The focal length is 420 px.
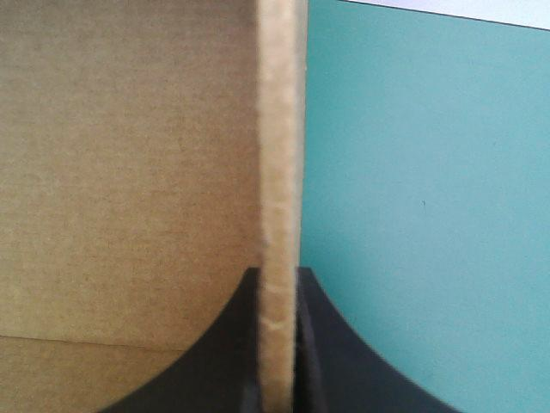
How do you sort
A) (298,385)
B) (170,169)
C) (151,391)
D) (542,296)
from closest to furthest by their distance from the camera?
(151,391)
(298,385)
(170,169)
(542,296)

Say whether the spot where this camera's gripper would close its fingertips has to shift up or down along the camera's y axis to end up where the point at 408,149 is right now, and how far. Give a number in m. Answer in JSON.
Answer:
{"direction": "up", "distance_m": 0.068}

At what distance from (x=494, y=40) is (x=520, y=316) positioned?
10.44 inches

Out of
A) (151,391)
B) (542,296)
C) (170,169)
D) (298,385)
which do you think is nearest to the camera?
(151,391)

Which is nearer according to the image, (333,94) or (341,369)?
(341,369)

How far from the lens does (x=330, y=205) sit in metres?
0.41

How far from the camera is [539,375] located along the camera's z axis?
33.3cm

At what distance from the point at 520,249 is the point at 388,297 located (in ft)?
0.39

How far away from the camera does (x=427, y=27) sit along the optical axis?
450 millimetres

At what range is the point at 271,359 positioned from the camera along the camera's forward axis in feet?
0.26

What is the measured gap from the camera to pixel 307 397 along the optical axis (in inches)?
2.85

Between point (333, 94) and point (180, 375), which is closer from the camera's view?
point (180, 375)

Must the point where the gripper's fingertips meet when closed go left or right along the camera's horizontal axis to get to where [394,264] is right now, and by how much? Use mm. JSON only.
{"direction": "right", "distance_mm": 107}

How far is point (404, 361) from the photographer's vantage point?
35.6 centimetres

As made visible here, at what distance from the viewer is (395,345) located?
1.185 feet

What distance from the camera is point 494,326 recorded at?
1.147 feet

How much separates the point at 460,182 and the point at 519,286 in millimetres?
99

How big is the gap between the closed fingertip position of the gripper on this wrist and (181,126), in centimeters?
7.6

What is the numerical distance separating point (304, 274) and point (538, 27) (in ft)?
1.44

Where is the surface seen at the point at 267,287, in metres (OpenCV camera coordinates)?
(-0.001, 0.018, 0.075)

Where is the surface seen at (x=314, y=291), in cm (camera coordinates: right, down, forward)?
(1.0, 2.5, 10.3)

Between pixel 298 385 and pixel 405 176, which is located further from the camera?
pixel 405 176

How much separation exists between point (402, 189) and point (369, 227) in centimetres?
4.8

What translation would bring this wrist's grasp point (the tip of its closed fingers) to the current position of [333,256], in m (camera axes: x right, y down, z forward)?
(0.054, 0.033, 0.273)

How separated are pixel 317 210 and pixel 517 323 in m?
0.19

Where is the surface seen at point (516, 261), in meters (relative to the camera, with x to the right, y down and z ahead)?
(0.205, 0.063, 0.362)

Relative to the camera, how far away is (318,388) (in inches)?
2.58
